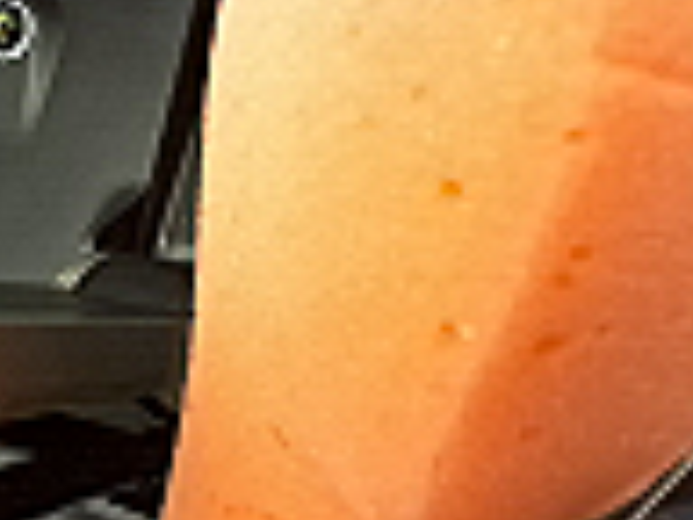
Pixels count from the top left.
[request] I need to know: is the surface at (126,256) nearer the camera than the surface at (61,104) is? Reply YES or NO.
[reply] YES
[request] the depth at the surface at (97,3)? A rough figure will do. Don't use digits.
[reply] Fifty-four centimetres
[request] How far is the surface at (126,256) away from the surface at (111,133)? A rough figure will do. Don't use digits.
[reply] Fourteen centimetres
